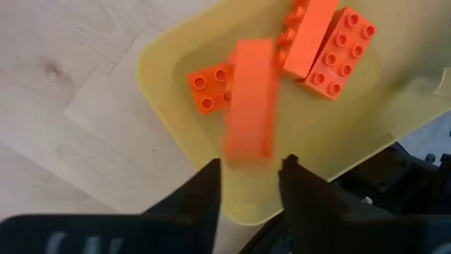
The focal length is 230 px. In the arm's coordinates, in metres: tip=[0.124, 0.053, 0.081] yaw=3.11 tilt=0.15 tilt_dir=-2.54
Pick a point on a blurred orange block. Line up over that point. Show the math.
Blurred orange block: pixel (251, 99)
Spot straight below the gripper: (242, 153)
Gap right in the picture ≈ 0.006 m
Gap up in the picture ≈ 0.028 m
Picture right, in the arm's axes = (cos(yaw), sin(yaw)) = (cos(3.11), sin(3.11)) = (-1.000, 0.032)
Picture up, in the arm's axes = (-sin(yaw), cos(yaw)) = (-0.032, -1.000)
Move = gap right × picture right + gap up × picture up = 0.006 × (-1.000, 0.032) + 0.028 × (-0.032, -1.000) = (-0.007, -0.028) m
New position = tip + move = (0.124, 0.053) + (-0.007, -0.028) = (0.117, 0.025) m
Distance to move = √((-0.007)² + (-0.028)²) = 0.029 m
Lined up before moving (within 0.02 m)? 0.029 ≥ 0.02, so no
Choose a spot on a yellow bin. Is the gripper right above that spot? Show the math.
Yellow bin: pixel (176, 63)
Spot straight below the gripper: (242, 153)
Gap right in the picture ≈ -0.041 m
Gap up in the picture ≈ 0.048 m
Picture right, in the arm's axes = (cos(yaw), sin(yaw)) = (cos(3.11), sin(3.11)) = (-1.000, 0.032)
Picture up, in the arm's axes = (-sin(yaw), cos(yaw)) = (-0.032, -1.000)
Move = gap right × picture right + gap up × picture up = -0.041 × (-1.000, 0.032) + 0.048 × (-0.032, -1.000) = (0.039, -0.049) m
New position = tip + move = (0.124, 0.053) + (0.039, -0.049) = (0.163, 0.004) m
Distance to move = √(0.039² + (-0.049)²) = 0.063 m
Lined up (within 0.02 m)? 0.063 ≥ 0.02, so no
